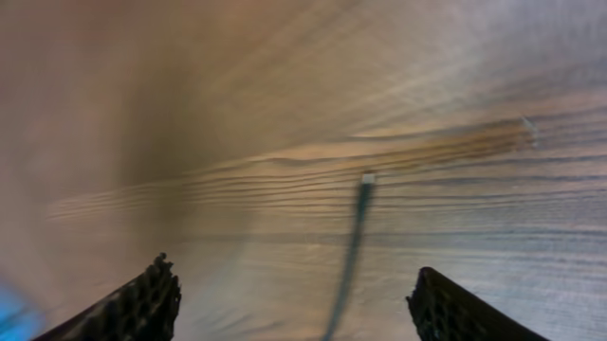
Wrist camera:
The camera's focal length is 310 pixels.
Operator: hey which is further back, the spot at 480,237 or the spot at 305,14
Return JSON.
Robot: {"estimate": "spot at 305,14"}
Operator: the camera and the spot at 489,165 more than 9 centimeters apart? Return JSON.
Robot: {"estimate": true}
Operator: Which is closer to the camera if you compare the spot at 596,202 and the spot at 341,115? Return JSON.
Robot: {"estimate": "spot at 596,202"}
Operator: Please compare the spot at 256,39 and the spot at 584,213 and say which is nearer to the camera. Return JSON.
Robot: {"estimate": "spot at 584,213"}
